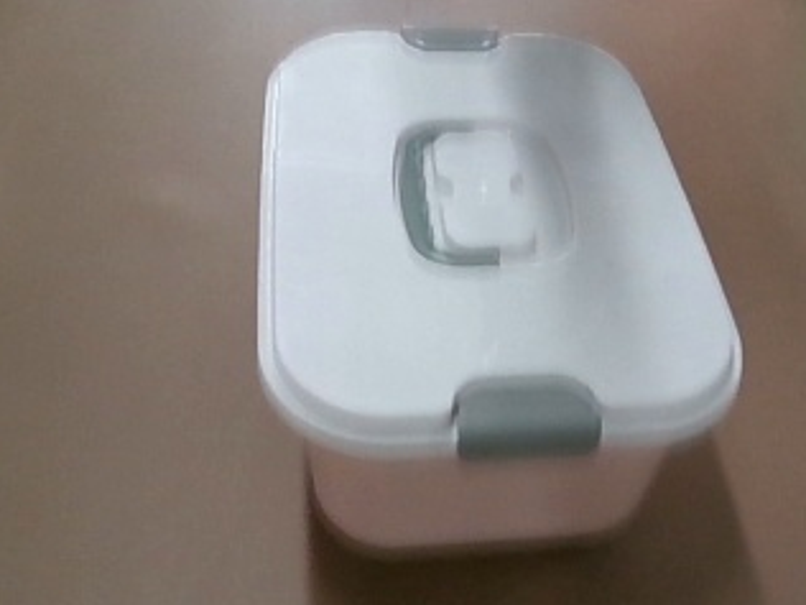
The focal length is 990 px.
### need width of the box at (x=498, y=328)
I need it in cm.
23 centimeters

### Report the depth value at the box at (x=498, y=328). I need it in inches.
19 inches

